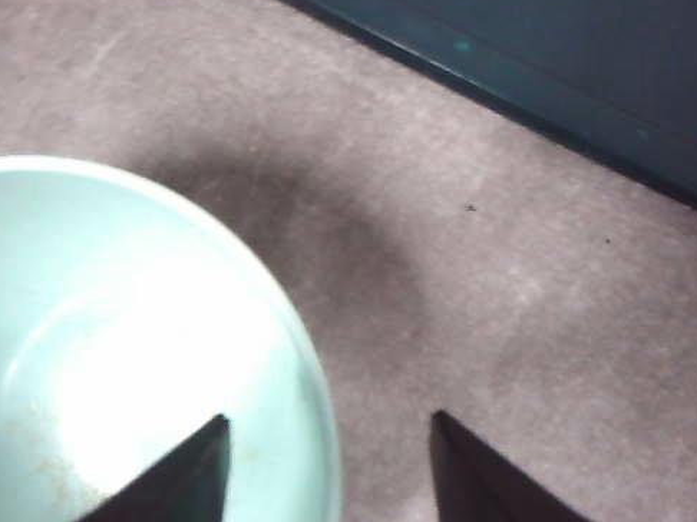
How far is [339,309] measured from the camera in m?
0.167

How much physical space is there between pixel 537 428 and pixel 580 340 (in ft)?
0.079

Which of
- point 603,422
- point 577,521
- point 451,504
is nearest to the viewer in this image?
point 577,521

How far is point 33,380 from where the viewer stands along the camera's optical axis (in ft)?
0.546

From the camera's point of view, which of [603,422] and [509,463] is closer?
[509,463]

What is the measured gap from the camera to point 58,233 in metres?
0.143

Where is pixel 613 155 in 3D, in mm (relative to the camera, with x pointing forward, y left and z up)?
(160, -64, 25)

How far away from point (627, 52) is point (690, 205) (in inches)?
1.60

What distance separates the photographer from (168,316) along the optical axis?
164 millimetres

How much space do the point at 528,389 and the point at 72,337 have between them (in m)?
0.117

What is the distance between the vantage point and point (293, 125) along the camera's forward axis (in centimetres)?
17.2

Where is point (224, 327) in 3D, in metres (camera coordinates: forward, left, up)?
(0.158, 0.031, -0.016)

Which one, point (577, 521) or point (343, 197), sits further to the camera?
point (343, 197)

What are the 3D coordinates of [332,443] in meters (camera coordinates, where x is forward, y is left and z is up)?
(0.109, 0.003, -0.031)

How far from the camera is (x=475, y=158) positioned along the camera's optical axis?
6.58 inches

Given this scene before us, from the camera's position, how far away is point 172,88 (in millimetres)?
176

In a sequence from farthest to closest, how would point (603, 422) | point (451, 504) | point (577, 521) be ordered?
point (603, 422)
point (451, 504)
point (577, 521)

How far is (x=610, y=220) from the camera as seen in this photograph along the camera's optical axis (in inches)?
6.43

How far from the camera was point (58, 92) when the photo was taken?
0.179m

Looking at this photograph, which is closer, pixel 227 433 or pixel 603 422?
pixel 227 433

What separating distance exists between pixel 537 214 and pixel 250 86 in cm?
8.2

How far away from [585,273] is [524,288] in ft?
0.050

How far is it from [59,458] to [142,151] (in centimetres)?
8.5
